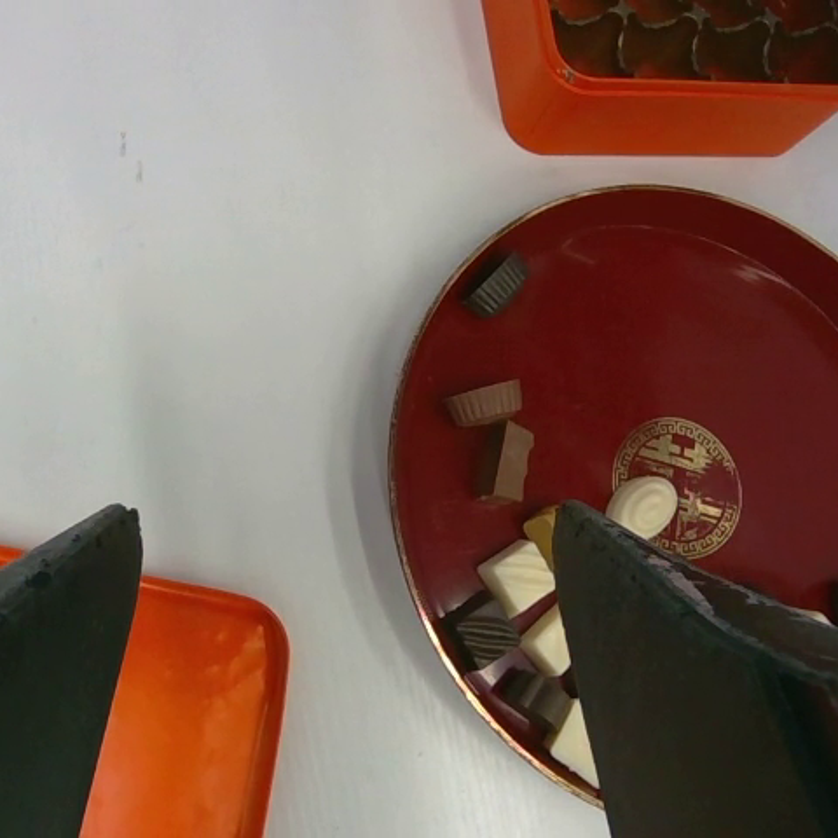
Sweeping sideways from the photo's centre, which direction gets you to the orange lid before you hit the edge, right or left?
A) left B) right
A
If things can only be pushed leftward in the camera's view, which of the round tan emblem or the orange lid should be pushed to widen the gap between them?
A) the orange lid B) the round tan emblem
A
Measuring x from the photo's centre, increasing to the right, is the round tan emblem's horizontal error positive or negative?
A) negative B) positive
B
Moving your eyes downward from the top of the picture, which do you hit first: the orange lid or the round tan emblem?
A) the orange lid B) the round tan emblem
B
